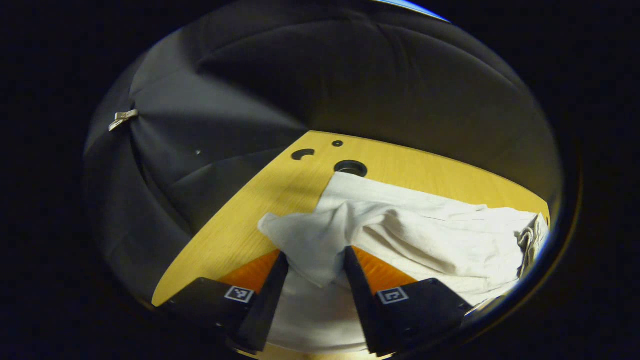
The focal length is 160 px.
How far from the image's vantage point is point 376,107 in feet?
0.781

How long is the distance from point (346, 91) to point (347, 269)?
0.284 metres

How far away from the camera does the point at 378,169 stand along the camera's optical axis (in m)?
0.238

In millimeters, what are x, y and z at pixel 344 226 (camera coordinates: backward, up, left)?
(-149, -48, -24)

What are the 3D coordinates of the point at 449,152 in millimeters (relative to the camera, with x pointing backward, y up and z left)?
(-243, 72, -265)

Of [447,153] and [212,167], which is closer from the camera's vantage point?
[447,153]

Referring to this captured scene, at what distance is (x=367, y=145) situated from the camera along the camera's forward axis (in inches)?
11.51

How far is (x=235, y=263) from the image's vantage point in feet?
0.415

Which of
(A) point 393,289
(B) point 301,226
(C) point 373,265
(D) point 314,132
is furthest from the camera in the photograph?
(D) point 314,132

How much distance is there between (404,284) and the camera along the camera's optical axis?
71 millimetres

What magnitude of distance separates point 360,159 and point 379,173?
46mm

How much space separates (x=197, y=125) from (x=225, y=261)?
361 millimetres

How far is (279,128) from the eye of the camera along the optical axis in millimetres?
351

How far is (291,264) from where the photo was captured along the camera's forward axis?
0.405ft

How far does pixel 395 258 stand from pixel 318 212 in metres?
0.099

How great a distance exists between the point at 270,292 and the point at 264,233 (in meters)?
0.084

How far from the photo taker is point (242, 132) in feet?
1.099

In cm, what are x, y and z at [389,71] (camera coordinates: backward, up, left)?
(-16.5, 19.0, -10.4)

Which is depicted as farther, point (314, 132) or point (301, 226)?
point (314, 132)

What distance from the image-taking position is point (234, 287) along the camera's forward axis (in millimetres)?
63

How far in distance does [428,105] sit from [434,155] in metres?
0.124

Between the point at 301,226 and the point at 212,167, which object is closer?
the point at 301,226

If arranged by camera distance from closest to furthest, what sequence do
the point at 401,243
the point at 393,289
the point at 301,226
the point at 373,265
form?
the point at 393,289 < the point at 373,265 < the point at 401,243 < the point at 301,226
